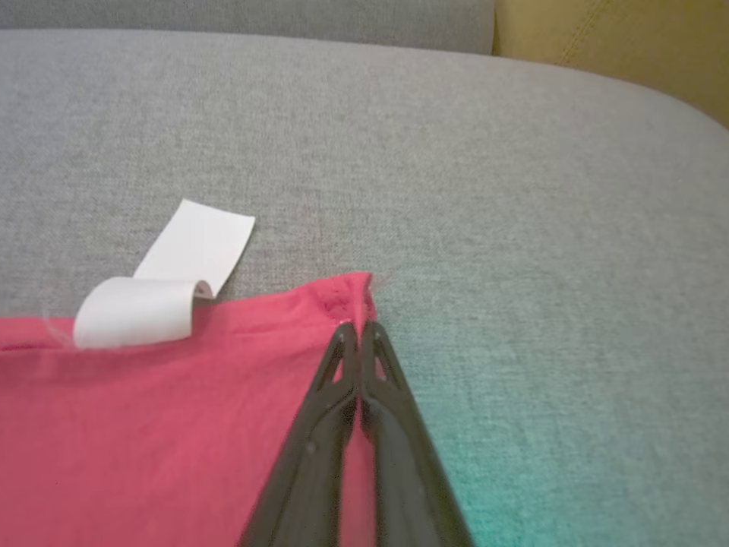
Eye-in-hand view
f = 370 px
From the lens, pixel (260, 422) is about 90 mm away.
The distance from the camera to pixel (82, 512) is 74 mm.
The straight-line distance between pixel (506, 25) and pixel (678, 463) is 369 mm.
